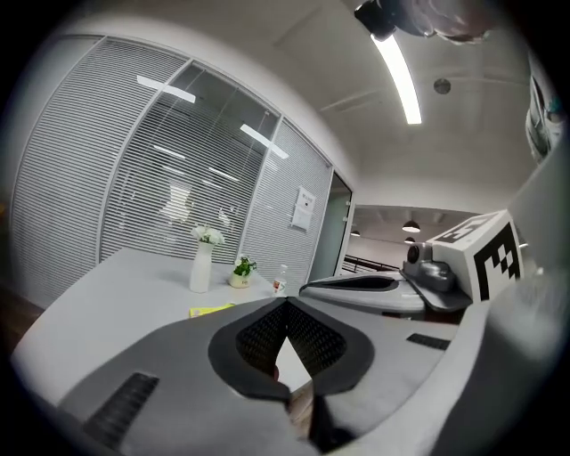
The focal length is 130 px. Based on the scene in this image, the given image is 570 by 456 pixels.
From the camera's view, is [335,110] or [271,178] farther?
[335,110]

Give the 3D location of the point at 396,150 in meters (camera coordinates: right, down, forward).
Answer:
(2.498, -1.750, 2.268)

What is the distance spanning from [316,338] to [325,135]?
2469 millimetres

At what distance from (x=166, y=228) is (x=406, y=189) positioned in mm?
3509

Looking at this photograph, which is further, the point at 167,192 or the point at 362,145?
the point at 362,145

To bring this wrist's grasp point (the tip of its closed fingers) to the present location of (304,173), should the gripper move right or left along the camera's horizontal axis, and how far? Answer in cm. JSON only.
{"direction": "right", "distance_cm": 22.9}

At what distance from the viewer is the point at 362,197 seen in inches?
103.45

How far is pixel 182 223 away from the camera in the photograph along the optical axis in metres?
0.869

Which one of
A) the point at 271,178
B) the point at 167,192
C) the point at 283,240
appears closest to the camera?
the point at 167,192

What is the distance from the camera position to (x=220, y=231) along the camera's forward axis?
1.079 m

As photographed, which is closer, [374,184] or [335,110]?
[335,110]

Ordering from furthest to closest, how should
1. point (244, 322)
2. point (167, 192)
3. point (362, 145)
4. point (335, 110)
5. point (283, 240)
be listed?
point (362, 145) → point (335, 110) → point (283, 240) → point (167, 192) → point (244, 322)

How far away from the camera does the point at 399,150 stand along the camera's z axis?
7.301ft

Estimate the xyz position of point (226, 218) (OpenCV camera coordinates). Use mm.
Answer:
(-511, -84, 1101)

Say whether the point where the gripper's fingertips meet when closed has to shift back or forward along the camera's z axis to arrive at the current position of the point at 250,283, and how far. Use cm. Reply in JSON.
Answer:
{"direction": "forward", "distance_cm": 72.5}

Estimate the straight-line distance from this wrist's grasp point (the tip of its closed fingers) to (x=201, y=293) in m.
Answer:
0.637

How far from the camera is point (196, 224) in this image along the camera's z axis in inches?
37.10

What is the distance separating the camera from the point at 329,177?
2.061 metres

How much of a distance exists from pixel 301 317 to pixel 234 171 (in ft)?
4.083

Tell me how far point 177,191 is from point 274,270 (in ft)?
4.045

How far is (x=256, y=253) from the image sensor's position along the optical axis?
1.331 meters

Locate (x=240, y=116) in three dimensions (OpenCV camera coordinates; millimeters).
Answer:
(-436, -1068, 1021)

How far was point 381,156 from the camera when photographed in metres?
2.511

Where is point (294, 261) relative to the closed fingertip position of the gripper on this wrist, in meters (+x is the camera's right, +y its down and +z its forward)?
(0.102, 0.378, 1.607)

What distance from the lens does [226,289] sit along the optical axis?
666 mm

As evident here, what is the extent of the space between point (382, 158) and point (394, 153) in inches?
11.42

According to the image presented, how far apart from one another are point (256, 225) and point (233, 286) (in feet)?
2.263
